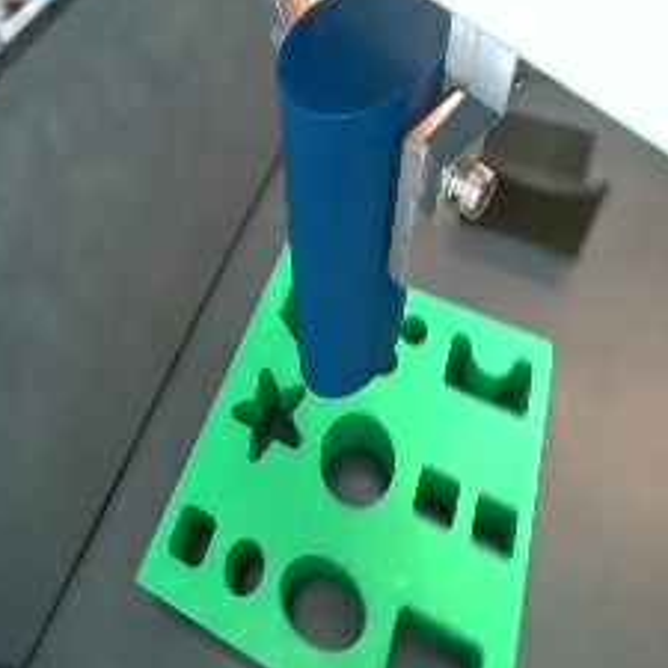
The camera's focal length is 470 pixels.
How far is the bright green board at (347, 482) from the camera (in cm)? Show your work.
Physical size ≈ 22.5 cm
Edge pixels: (207, 428), (526, 551)
Apparent size = √((526 − 207)² + (551 − 428)²) = 342 px
Depth = focal length × physical size / apparent size = 470 × 22.5 / 342 = 30.9 cm
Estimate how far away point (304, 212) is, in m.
0.14
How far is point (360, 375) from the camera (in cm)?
18.3
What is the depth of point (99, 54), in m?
0.40
